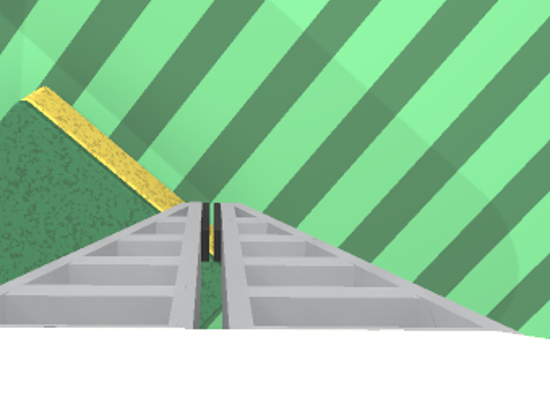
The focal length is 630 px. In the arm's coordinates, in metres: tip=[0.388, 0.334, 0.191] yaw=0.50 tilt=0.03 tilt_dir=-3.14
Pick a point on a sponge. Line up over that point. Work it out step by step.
Sponge: at (44, 198)
Spot straight below the gripper: (218, 108)
Error right in the image ~ -0.065 m
Error up in the image ~ -0.028 m
Image right, in the arm's axes = (cos(yaw), sin(yaw)) = (cos(0.50), sin(0.50)) = (0.878, 0.479)
Image up, in the arm's axes = (-sin(yaw), cos(yaw)) = (-0.479, 0.878)
Move = error right * image right + error up * image up = -0.065 * (0.878, 0.479) + (-0.028) * (-0.479, 0.878) = (-0.044, -0.056) m
Goal = tip + move = (0.388, 0.334) + (-0.044, -0.056) = (0.344, 0.278) m
Length of the move = sqrt((-0.044)**2 + (-0.056)**2) = 0.071 m
Already lined up (within 0.02 m)? 0.071 >= 0.02, so no
